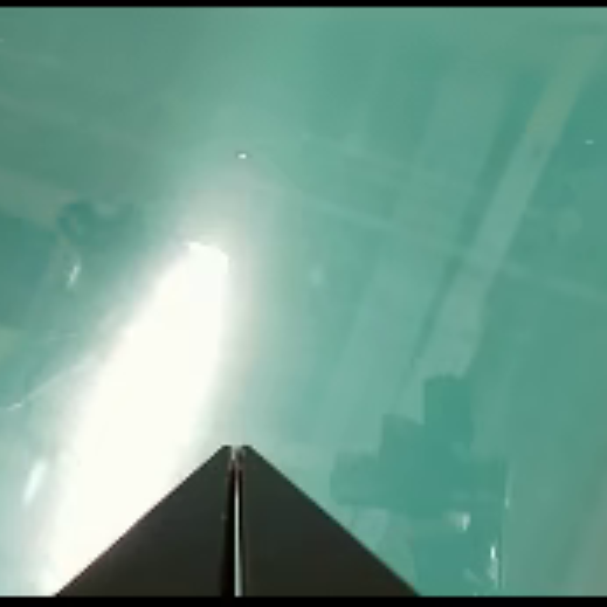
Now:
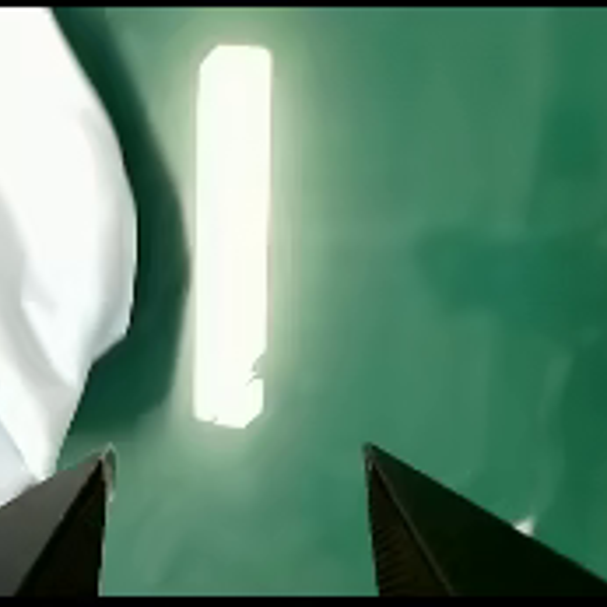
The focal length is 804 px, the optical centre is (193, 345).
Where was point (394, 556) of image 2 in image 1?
on the gripper
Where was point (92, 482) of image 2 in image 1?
on the gripper
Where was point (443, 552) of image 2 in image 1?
on the gripper
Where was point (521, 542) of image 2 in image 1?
on the gripper
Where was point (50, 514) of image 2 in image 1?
on the gripper
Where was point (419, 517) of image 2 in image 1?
on the gripper
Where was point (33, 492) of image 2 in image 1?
on the gripper
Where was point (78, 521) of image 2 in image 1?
on the gripper
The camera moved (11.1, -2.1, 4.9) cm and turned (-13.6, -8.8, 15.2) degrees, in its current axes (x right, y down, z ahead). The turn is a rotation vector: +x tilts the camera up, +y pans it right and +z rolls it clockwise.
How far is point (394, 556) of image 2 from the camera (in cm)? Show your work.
Match in image 1: it moves with the camera, so can't triangulate
Depth ~ 14.4 cm
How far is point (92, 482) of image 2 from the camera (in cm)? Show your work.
Match in image 1: it moves with the camera, so can't triangulate
Depth ~ 15.0 cm
